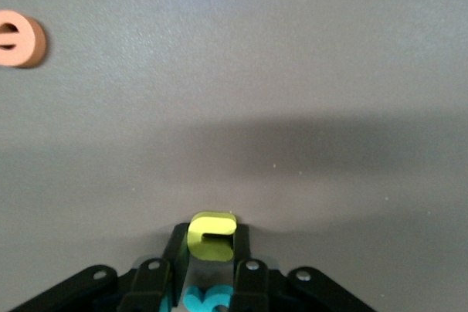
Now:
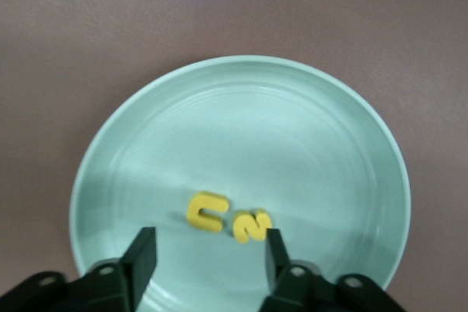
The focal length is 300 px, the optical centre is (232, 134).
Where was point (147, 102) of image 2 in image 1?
out of view
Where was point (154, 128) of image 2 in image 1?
out of view
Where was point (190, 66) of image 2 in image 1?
out of view
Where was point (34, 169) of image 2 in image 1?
out of view
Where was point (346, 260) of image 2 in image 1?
out of view
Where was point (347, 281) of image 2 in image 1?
on the gripper
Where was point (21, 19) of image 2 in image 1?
out of view
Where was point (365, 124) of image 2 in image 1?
out of view
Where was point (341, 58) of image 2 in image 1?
out of view
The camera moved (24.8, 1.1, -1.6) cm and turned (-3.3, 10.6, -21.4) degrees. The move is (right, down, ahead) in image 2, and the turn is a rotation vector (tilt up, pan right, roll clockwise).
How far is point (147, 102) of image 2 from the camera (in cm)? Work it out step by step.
Match in image 1: out of view, so can't triangulate
Depth ≈ 16.2 cm
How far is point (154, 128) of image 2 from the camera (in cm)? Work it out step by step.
Match in image 1: out of view, so can't triangulate
Depth ≈ 17.6 cm
